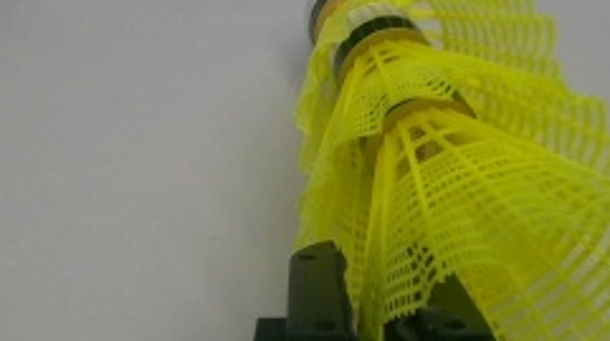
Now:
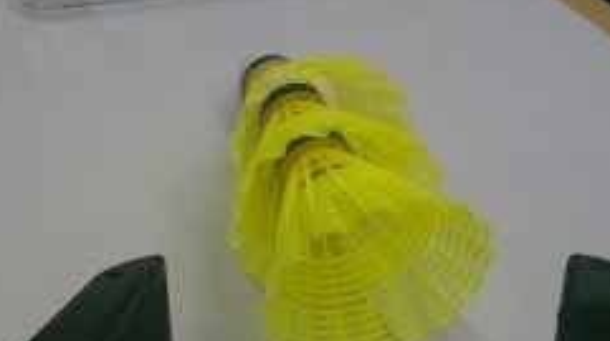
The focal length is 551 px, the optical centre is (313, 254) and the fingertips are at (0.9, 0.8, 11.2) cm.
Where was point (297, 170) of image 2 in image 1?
[393, 142]
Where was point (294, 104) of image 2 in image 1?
[386, 47]
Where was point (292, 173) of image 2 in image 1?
[385, 146]
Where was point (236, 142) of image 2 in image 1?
[304, 105]
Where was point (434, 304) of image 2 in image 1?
out of view
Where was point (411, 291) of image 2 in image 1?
[559, 319]
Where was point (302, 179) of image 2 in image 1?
[403, 156]
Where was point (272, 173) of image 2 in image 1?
[354, 145]
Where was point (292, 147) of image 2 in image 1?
[388, 112]
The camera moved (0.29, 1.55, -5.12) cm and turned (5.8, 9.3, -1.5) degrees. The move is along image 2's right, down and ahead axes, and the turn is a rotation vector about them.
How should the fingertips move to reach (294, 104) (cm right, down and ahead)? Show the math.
Match in image 1: (386, 47)
Lens distortion: small
Corrected for the turn = (386, 47) rotated by (-5.8, -9.3, 1.5) degrees = (300, 111)
Shift in y = 111 - 104 = 7 px, too small to triangulate
Estimated depth ≈ 17.6 cm
Right of the camera = (x - centre x) · depth / focal length = (294 - 313) · 17.6 / 551 = -0.6 cm
Down from the camera = (y - centre y) · depth / focal length = (104 - 254) · 17.6 / 551 = -4.8 cm
Offset = (right, down, depth) - fingertips = (-0.6, -4.8, 17.6) - (0.9, 0.8, 11.2) = (-1.5, -5.6, 6.4) cm
Would the fingertips close on that exact spot? no
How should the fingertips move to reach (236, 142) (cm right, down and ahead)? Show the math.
Match in image 1: (304, 105)
Lens distortion: small
Corrected for the turn = (304, 105) rotated by (-5.8, -9.3, 1.5) degrees = (218, 160)
Shift in x = 218 - 236 = -18 px
Pixels from centre = 218 - 313 = -95 px
Depth = (focal length · move right - pixels from centre · move ahead) / shift = (551 · 0.29 - (-95) · (-5.12)) / (-18) = (159.79 - 486.4) / (-18) = -326.61 / (-18) = 18.1 cm
Right of the camera = (x - centre x) · depth / focal length = (236 - 313) · 18.1 / 551 = -2.5 cm
Down from the camera = (y - centre y) · depth / focal length = (142 - 254) · 18.1 / 551 = -3.7 cm
Offset = (right, down, depth) - fingertips = (-2.5, -3.7, 18.1) - (0.9, 0.8, 11.2) = (-3.4, -4.5, 6.9) cm
Would the fingertips close on that exact spot? no
